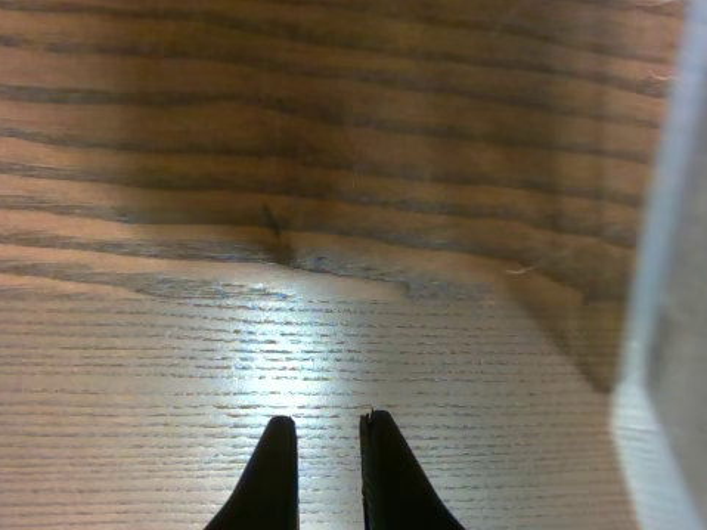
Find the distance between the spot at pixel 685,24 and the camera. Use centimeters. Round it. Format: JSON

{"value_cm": 14}

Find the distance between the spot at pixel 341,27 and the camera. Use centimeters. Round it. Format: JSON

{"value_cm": 13}

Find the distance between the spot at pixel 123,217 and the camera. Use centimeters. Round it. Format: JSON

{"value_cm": 13}

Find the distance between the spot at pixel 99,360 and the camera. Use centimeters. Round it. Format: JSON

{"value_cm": 15}

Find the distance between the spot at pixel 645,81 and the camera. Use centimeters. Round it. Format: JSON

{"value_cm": 14}

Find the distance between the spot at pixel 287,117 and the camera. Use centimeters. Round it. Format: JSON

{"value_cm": 13}

